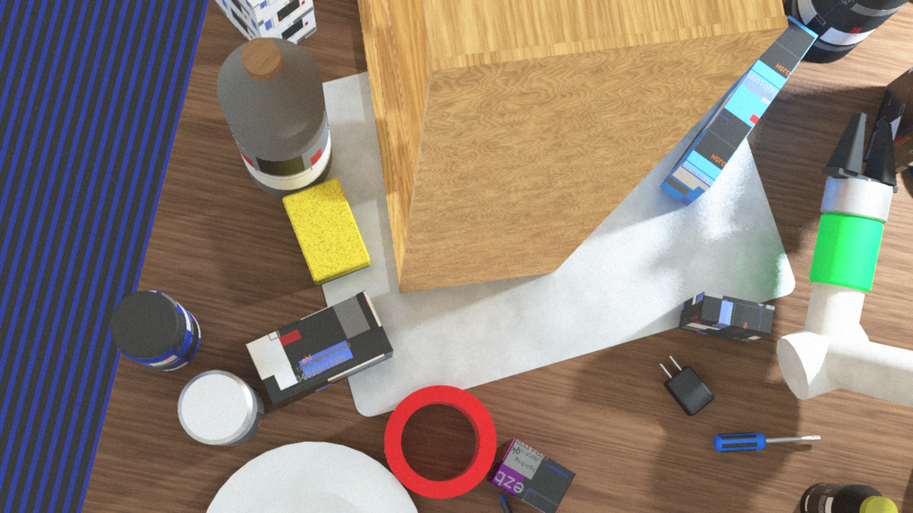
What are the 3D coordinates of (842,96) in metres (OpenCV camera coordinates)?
(0.415, -0.172, 1.278)

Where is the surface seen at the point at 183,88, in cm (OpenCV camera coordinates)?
(-50.2, -30.9, 219.1)

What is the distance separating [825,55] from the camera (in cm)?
125.9

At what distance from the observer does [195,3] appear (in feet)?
7.28

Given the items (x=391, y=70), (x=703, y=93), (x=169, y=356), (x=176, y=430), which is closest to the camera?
(x=703, y=93)

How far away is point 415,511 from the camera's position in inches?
45.68

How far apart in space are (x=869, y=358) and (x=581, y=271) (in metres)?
0.30

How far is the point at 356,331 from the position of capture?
1123 mm

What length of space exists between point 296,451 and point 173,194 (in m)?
0.29

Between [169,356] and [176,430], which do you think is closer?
[169,356]

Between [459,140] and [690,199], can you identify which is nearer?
[459,140]

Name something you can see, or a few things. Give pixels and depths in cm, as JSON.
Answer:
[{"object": "jar", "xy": [155, 330], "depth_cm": 106.5}, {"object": "bottle", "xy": [277, 114], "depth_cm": 96.9}]

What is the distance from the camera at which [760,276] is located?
1.24 m

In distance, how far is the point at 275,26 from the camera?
3.794ft

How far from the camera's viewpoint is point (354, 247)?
1.18 m

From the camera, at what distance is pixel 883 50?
1.29 metres

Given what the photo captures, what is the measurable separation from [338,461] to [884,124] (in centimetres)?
62.6

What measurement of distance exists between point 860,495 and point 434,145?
2.134 ft
